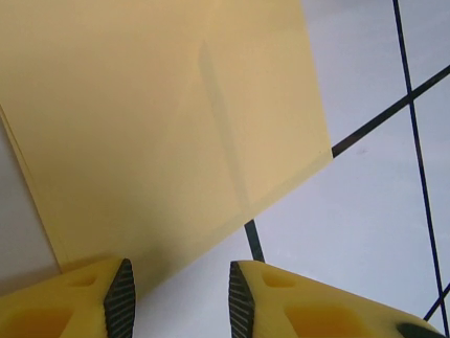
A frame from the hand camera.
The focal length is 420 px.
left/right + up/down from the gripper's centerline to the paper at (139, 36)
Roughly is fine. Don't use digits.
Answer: left: nine millimetres; up: forty-nine millimetres
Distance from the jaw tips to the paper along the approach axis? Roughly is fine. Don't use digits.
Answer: twenty-six millimetres
